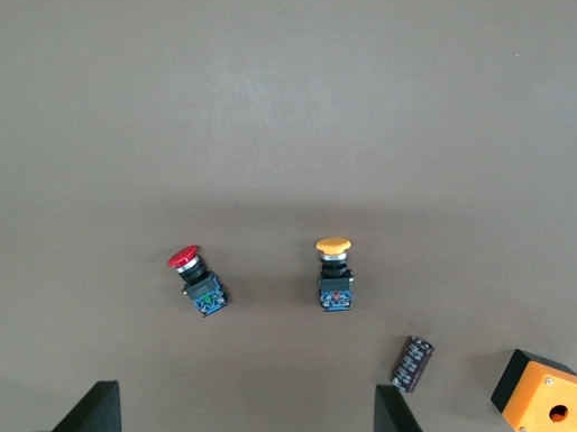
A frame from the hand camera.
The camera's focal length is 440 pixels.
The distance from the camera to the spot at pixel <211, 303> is 49.3 centimeters.
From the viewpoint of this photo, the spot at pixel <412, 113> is 48.7 centimeters away.
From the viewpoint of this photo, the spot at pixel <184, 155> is 49.4 centimeters away.
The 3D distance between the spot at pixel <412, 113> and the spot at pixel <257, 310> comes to 28.8 centimeters.
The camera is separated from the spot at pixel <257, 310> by 52.2 centimeters.
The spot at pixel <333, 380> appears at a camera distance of 53.7 centimeters.
